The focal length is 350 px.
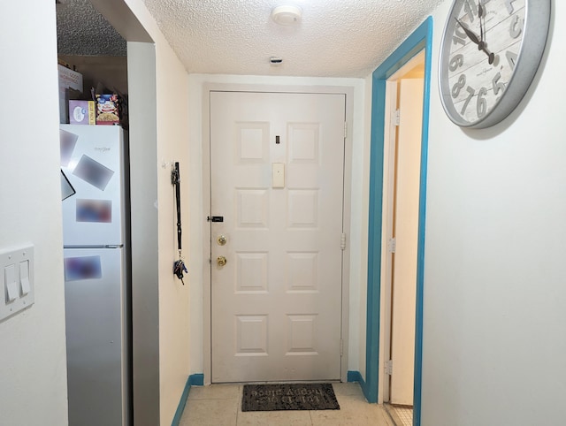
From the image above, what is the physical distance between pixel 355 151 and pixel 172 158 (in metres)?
1.28

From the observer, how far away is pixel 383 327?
2.29 metres

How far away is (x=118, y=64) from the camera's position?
2.13 metres

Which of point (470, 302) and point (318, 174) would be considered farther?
point (318, 174)

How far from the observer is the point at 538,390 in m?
0.93

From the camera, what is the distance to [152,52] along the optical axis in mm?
1617

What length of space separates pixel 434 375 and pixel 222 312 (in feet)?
4.94

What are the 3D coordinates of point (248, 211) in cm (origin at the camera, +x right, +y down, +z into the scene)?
(-24, -1, 249)

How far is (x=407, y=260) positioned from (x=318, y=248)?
2.01ft

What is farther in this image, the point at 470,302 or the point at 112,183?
the point at 112,183

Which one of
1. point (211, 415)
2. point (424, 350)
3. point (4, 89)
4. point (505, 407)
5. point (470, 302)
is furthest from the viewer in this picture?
point (211, 415)

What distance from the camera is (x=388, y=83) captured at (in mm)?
2227

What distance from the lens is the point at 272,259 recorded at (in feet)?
8.29

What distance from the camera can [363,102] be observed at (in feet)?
8.14

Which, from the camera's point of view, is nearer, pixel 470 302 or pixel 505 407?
pixel 505 407

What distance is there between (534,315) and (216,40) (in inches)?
71.0

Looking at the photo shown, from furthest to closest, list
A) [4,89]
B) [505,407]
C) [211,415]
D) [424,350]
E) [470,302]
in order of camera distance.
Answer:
1. [211,415]
2. [424,350]
3. [470,302]
4. [505,407]
5. [4,89]

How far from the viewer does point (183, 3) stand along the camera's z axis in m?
1.47

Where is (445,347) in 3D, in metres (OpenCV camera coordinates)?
(0.65, 0.54, 1.40)

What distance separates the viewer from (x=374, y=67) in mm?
2250

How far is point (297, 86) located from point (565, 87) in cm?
179

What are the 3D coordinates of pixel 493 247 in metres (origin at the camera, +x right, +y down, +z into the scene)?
(0.67, 0.11, 1.13)

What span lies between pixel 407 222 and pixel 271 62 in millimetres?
1308
